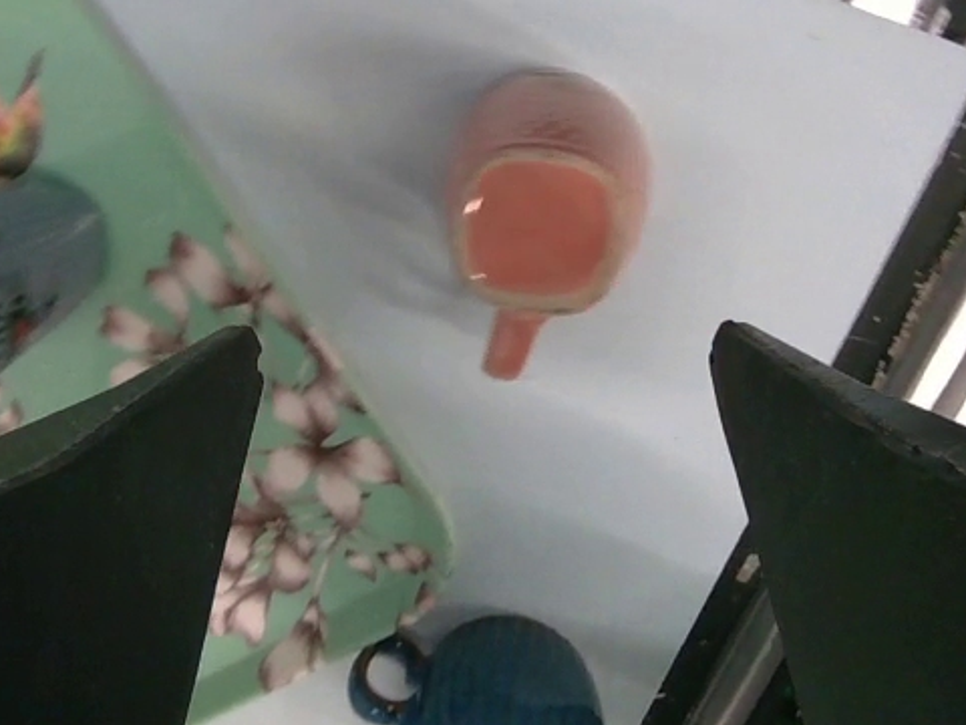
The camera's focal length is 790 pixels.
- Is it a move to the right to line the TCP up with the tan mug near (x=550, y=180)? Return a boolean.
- true
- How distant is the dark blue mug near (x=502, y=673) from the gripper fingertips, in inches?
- 8.3 in
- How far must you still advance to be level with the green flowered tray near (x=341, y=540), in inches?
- 1.3 in
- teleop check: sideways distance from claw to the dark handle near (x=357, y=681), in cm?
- left by 5.1 cm
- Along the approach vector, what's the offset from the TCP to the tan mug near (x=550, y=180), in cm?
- 5.1 cm
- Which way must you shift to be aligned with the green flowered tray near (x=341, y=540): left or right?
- left
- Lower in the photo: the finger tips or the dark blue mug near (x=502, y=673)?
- the dark blue mug near (x=502, y=673)
